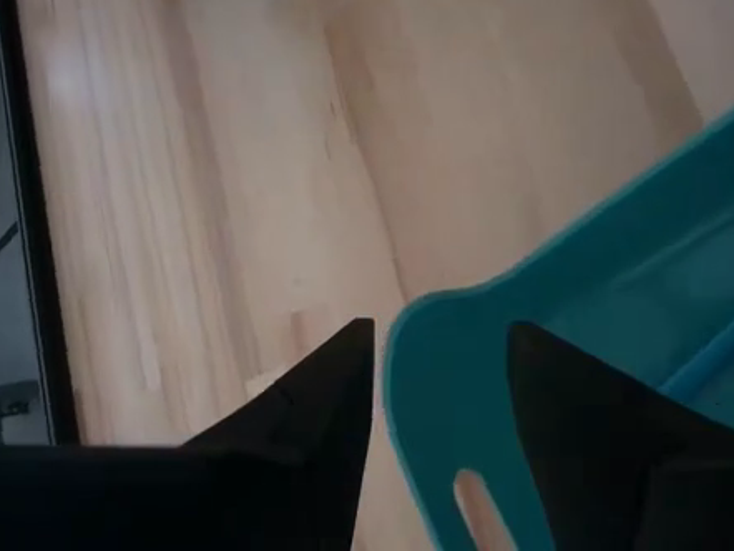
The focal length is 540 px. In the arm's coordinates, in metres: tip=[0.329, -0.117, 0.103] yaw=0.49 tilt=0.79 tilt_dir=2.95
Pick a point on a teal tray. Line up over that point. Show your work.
Teal tray: at (641, 279)
Going straight down, the gripper lands at: (610, 337)
Gap right in the picture ≈ 0.013 m
Gap up in the picture ≈ 0.019 m
Picture right, in the arm's axes = (cos(yaw), sin(yaw)) = (cos(0.49), sin(0.49)) = (0.882, 0.471)
Picture up, in the arm's axes = (-sin(yaw), cos(yaw)) = (-0.471, 0.882)
Move = gap right · picture right + gap up · picture up = 0.013 · (0.882, 0.471) + 0.019 · (-0.471, 0.882) = (0.003, 0.023) m
Target = tip + move = (0.329, -0.117) + (0.003, 0.023) = (0.332, -0.094) m
Distance to move = √(0.003² + 0.023²) = 0.023 m
Lined up before the move (within 0.02 m)? 0.023 ≥ 0.02, so no
